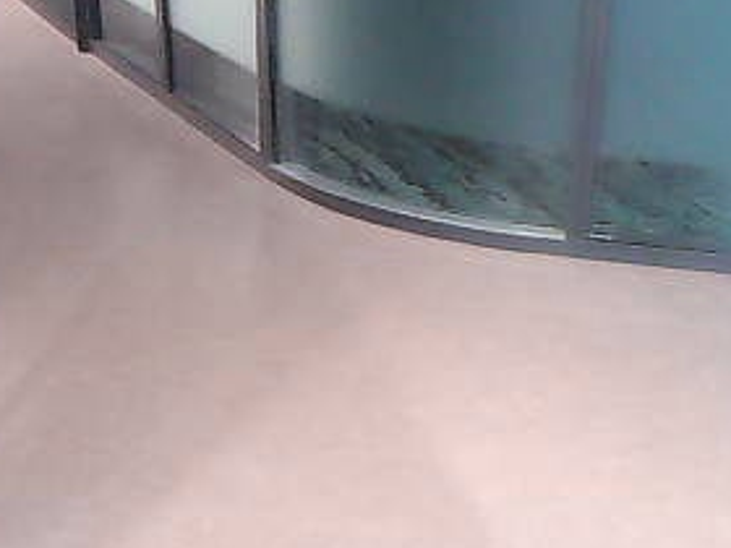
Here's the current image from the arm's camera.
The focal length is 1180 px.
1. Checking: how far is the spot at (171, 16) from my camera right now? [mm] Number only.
3597
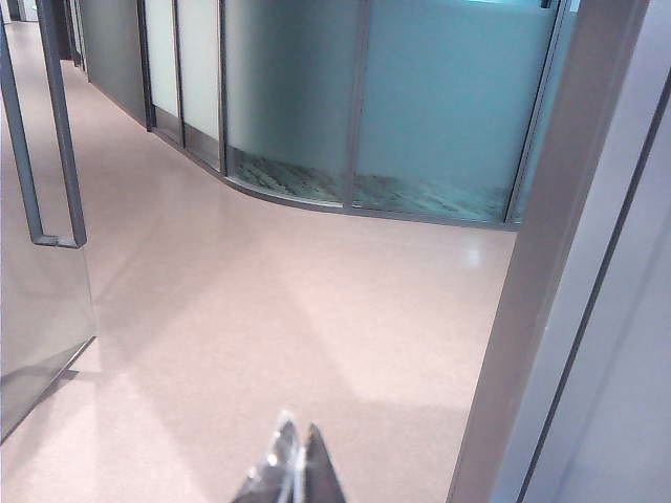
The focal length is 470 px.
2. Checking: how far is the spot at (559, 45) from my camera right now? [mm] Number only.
2314
